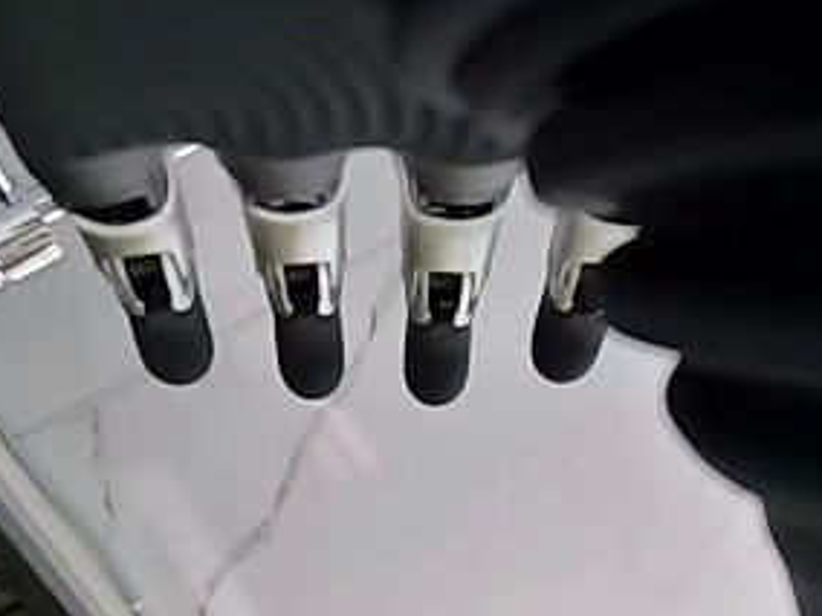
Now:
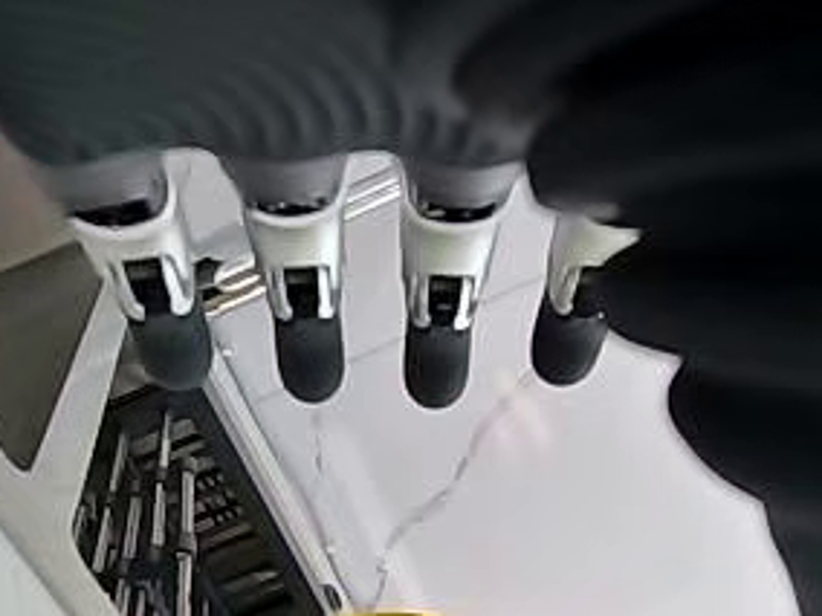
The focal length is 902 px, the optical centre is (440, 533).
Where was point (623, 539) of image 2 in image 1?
[472, 551]
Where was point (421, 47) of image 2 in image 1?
on the gripper
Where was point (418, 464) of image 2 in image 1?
[237, 493]
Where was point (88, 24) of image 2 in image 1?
on the gripper
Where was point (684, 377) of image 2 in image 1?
on the gripper
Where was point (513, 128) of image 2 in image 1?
on the gripper
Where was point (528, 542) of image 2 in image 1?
[368, 567]
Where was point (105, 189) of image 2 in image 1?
on the gripper
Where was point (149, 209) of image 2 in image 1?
on the gripper
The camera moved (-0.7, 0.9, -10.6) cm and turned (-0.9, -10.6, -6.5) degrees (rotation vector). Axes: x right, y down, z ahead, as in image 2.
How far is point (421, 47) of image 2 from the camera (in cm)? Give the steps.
Same point in image 1: it moves with the camera, so can't triangulate
Depth by eye ≈ 6.5 cm
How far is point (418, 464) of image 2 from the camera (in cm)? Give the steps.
Same point in image 1: (237, 493)
Lens distortion: small
Without the rotation = (237, 493) rotated by (0.9, 10.6, 6.5) degrees = (413, 467)
Shift in x = 413 - 418 = -5 px, too small to triangulate
Depth by eye ≈ 81.8 cm
